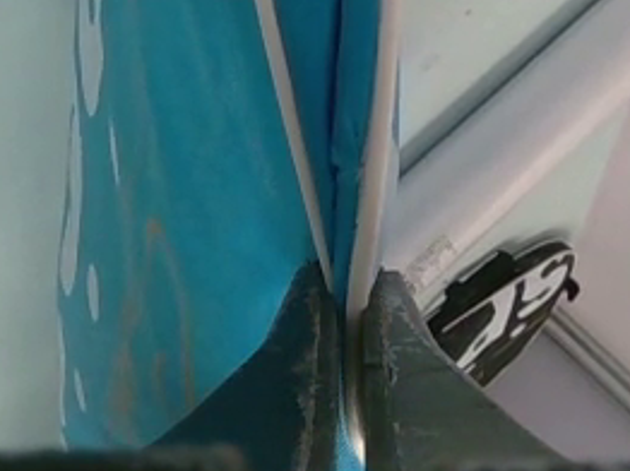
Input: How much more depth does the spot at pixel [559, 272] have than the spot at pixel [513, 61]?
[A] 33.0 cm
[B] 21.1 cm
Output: A
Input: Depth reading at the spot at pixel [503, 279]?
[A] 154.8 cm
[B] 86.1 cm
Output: B
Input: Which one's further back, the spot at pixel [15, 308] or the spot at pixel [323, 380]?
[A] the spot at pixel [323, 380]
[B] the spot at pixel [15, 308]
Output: B
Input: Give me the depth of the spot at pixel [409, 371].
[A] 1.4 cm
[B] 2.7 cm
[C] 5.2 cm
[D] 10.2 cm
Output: D
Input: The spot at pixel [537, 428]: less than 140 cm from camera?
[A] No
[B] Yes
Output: B
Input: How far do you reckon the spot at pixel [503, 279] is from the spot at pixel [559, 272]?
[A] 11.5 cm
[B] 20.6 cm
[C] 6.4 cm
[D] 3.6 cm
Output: A
